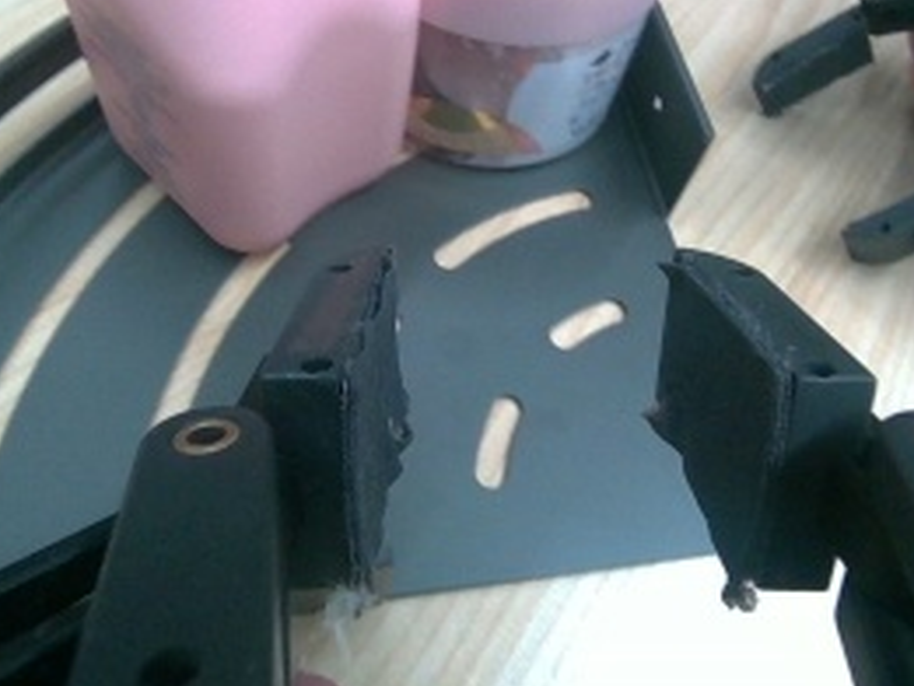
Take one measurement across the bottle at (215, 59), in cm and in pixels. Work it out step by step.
True size ≈ 8.0 cm
Opposite edges: (85, 59), (414, 59)
Apparent size = 414 - 85 = 329 px
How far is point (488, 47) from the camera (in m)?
0.200
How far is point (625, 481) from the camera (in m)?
0.193
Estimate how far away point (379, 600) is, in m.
0.171
